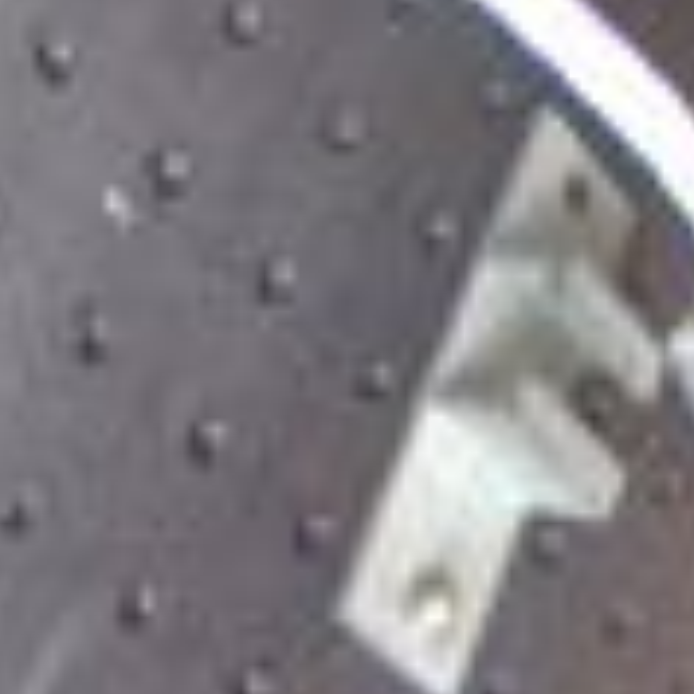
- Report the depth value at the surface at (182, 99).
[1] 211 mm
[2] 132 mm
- [1] 211 mm
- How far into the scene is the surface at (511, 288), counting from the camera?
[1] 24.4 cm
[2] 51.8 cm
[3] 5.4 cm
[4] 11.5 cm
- [1] 24.4 cm
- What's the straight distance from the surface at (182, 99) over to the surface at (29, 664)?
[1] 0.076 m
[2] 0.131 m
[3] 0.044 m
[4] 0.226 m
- [1] 0.076 m
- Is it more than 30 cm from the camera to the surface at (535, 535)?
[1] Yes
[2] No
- [2] No
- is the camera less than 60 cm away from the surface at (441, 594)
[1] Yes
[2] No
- [1] Yes
